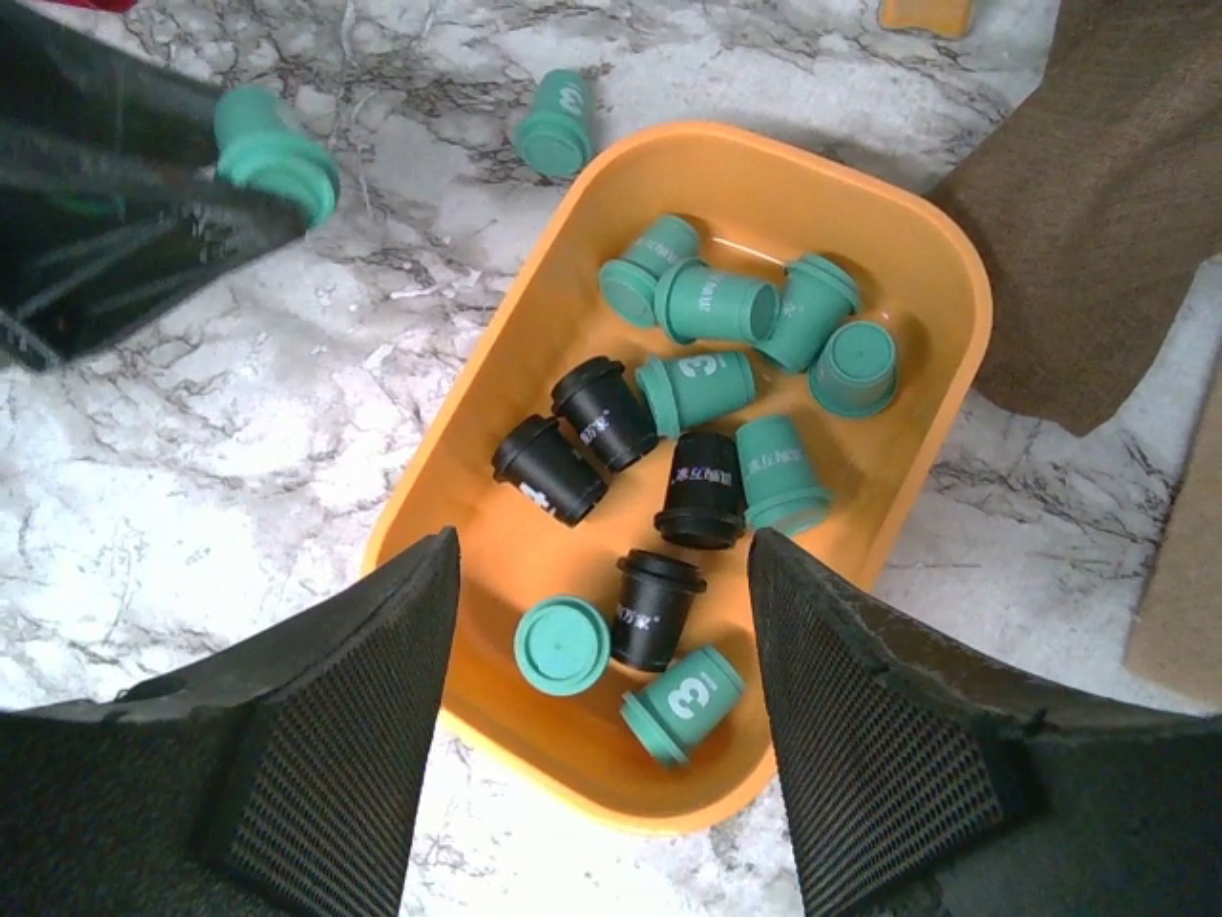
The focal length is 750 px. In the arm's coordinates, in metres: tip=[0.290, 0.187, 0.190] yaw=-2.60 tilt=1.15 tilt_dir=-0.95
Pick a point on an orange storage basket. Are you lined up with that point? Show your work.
Orange storage basket: pixel (883, 501)
Going straight down, the gripper lands at: (666, 609)
Gap right in the image ≈ 0.079 m
Gap up in the image ≈ 0.035 m
Image right, in the arm's axes = (cos(yaw), sin(yaw)) = (cos(-2.60), sin(-2.60)) = (-0.857, -0.516)
Image up, in the arm's axes = (-sin(yaw), cos(yaw)) = (0.516, -0.857)
Move = gap right × image right + gap up × image up = 0.079 × (-0.857, -0.516) + 0.035 × (0.516, -0.857) = (-0.050, -0.071) m
New position = tip + move = (0.290, 0.187) + (-0.050, -0.071) = (0.240, 0.116) m
Distance to move = √((-0.050)² + (-0.071)²) = 0.087 m
Lined up (within 0.02 m)? 0.087 ≥ 0.02, so no
